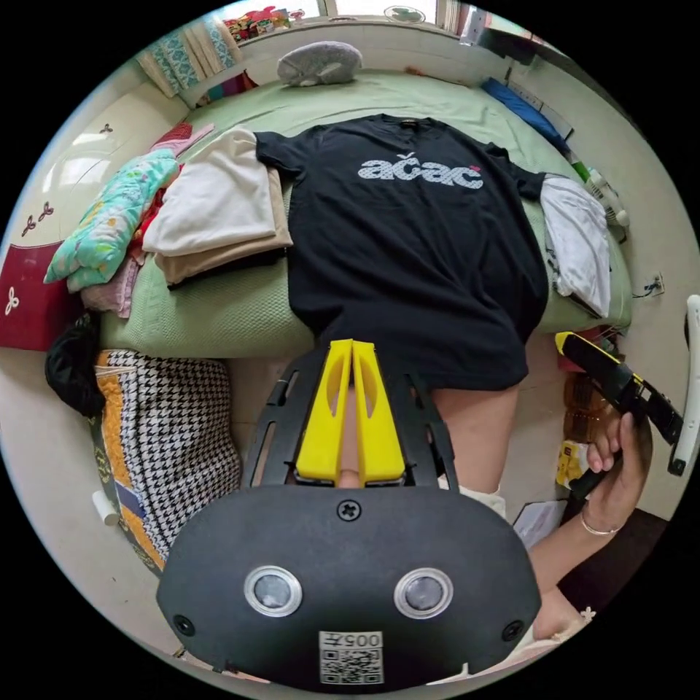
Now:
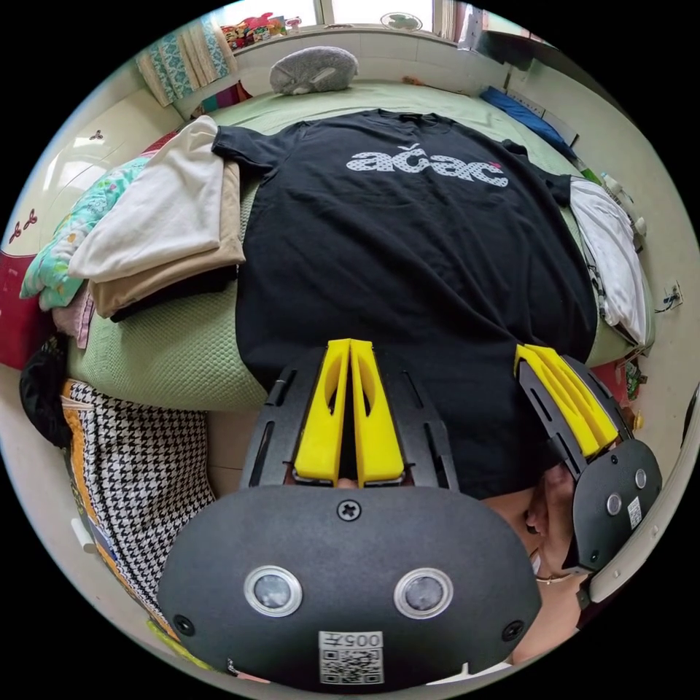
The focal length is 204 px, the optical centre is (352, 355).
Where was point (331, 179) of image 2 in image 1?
[347, 184]
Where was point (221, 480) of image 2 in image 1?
[241, 435]
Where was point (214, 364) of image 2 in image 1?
[270, 314]
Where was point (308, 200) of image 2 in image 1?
[332, 202]
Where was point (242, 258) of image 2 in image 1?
[291, 243]
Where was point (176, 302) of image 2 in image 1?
[233, 272]
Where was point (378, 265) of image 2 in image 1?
[381, 250]
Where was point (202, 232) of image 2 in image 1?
[261, 223]
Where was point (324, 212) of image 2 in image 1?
[345, 212]
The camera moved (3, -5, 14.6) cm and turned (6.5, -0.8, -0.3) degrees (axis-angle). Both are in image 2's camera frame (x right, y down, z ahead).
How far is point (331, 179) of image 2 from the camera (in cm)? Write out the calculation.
In image 1: (347, 184)
Lens distortion: too large to triangulate
Depth ~ 25.8 cm
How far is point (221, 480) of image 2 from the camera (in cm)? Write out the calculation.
In image 1: (241, 435)
Lens distortion: too large to triangulate
Depth ~ 61.5 cm
